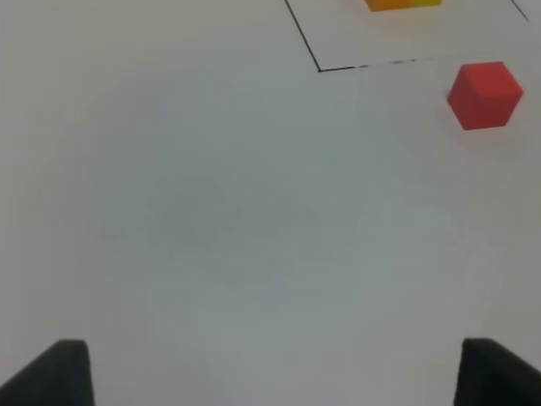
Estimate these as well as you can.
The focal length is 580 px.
the red block @ x=484, y=95 ↔ pixel x=338, y=277 distance - 20.0 cm
depth reading for the red block @ x=484, y=95 - 48.2 cm
pixel x=350, y=26 to pixel x=282, y=164 dist - 20.1 cm
closest between pixel x=527, y=321 and pixel x=282, y=164 - pixel x=527, y=321
deeper of pixel x=350, y=26 and pixel x=338, y=277 - pixel x=350, y=26
depth of pixel x=525, y=249 - 43.7 cm
